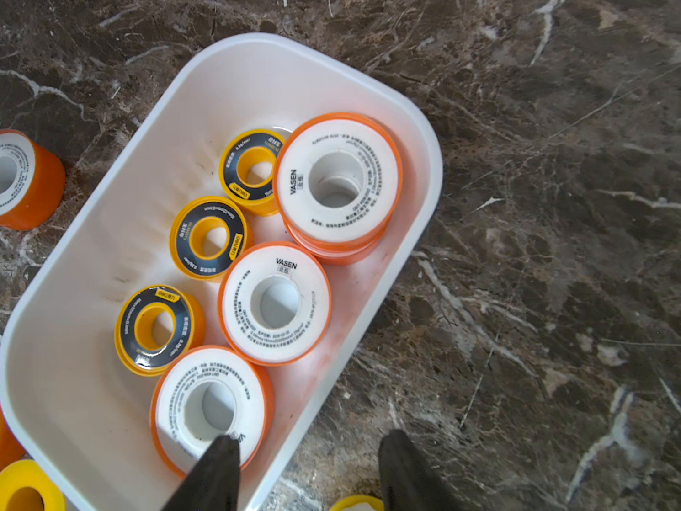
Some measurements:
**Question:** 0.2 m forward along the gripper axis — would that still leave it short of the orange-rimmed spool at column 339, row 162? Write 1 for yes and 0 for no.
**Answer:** 0

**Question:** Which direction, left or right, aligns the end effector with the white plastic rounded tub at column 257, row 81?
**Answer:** left

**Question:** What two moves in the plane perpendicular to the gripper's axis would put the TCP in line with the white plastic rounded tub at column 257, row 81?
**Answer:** 1.4 in left, 4.0 in up

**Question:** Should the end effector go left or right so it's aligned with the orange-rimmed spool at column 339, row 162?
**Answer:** right

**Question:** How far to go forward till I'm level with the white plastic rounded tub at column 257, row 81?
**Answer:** 6.7 in

